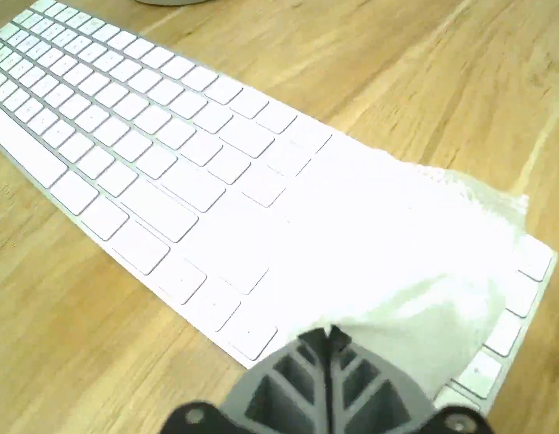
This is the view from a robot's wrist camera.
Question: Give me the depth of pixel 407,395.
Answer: 0.076 m

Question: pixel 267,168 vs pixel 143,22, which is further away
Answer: pixel 143,22

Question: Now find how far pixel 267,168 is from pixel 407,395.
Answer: 0.130 m

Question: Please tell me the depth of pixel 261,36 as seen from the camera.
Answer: 0.257 m

